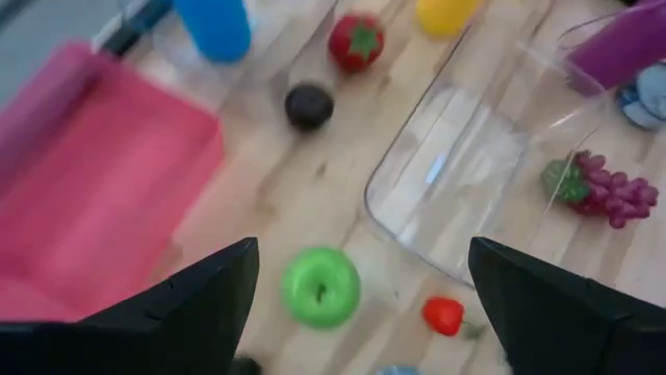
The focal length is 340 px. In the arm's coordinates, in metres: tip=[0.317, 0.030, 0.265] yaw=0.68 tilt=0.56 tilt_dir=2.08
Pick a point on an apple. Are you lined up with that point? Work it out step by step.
Apple: pixel (319, 286)
Spot straight below the gripper: (322, 256)
Offset right in the image ≈ -0.002 m
Offset up in the image ≈ -0.028 m
Image right, in the arm's axes = (cos(yaw), sin(yaw)) = (cos(0.68), sin(0.68)) = (0.778, 0.629)
Image up, in the arm's axes = (-sin(yaw), cos(yaw)) = (-0.629, 0.778)
Move = offset right × image right + offset up × image up = -0.002 × (0.778, 0.629) + (-0.028) × (-0.629, 0.778) = (0.016, -0.023) m
Goal = tip + move = (0.317, 0.030) + (0.016, -0.023) = (0.333, 0.007) m
Distance to move = √(0.016² + (-0.023)²) = 0.028 m
Lined up (within 0.02 m)? 0.028 ≥ 0.02, so no
